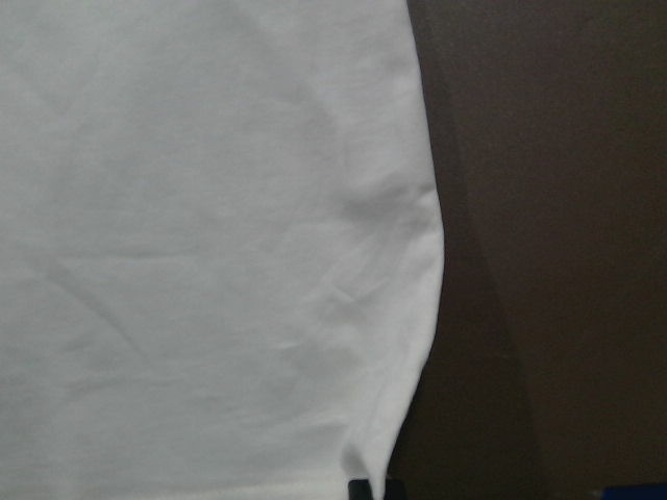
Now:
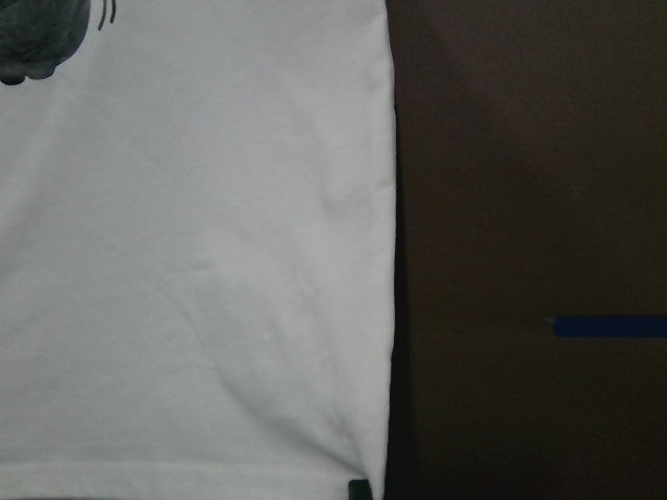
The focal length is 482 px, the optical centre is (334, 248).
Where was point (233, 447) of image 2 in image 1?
out of view
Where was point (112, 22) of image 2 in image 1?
out of view
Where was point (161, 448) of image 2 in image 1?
out of view
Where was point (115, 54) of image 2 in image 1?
out of view
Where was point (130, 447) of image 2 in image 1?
out of view
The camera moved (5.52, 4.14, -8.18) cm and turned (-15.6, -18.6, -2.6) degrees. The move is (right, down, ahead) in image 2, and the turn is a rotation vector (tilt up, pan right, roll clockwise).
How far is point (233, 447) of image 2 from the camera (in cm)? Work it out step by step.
Match in image 1: out of view, so can't triangulate
Estimated depth: about 23.1 cm
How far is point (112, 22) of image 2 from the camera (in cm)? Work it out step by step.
Match in image 1: out of view, so can't triangulate
Estimated depth: about 30.0 cm
